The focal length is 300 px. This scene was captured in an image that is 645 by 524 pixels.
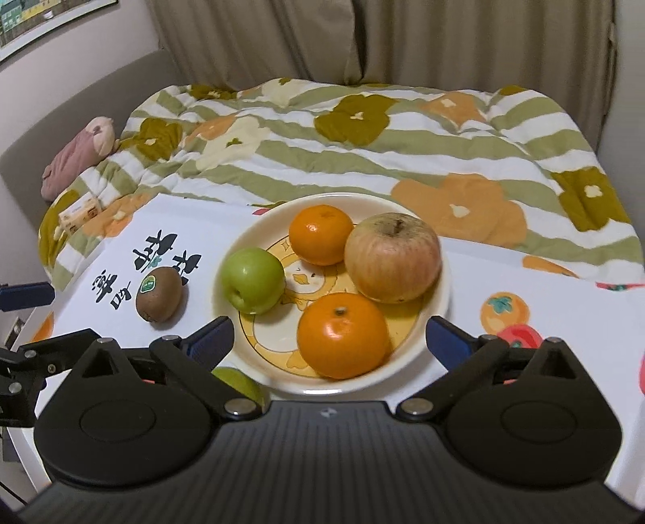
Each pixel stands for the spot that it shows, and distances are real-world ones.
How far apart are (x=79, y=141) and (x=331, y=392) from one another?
126.1 centimetres

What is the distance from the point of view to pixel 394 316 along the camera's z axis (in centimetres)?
23.2

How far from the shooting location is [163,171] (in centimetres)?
89.5

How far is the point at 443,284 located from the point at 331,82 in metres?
1.146

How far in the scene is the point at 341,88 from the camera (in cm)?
97.9

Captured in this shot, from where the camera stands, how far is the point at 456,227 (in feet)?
1.721

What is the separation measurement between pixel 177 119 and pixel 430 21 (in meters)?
1.104

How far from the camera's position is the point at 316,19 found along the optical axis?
884 millimetres

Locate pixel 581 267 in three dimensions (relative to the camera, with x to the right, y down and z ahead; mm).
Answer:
(450, 32, 387)

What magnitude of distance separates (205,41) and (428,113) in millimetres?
1250

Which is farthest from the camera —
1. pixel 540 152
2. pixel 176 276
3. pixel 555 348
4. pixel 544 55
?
pixel 544 55

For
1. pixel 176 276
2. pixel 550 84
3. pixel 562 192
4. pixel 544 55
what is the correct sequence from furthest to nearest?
pixel 550 84
pixel 544 55
pixel 562 192
pixel 176 276

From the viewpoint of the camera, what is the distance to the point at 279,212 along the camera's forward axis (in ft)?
0.994

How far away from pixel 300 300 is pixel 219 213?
0.633 ft

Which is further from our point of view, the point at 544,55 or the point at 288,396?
the point at 544,55

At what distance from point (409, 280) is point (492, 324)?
0.091m

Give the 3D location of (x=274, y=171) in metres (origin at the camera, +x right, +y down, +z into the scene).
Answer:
(-0.139, -0.205, 0.771)

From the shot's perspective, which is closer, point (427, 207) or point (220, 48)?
point (427, 207)

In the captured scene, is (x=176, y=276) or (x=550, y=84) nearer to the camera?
(x=176, y=276)

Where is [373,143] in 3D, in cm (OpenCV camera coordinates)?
(12.3, -27.8, 75.3)

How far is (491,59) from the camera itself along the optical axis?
86.2cm

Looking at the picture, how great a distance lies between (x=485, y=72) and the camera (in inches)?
35.86

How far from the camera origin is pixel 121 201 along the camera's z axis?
83.5 cm
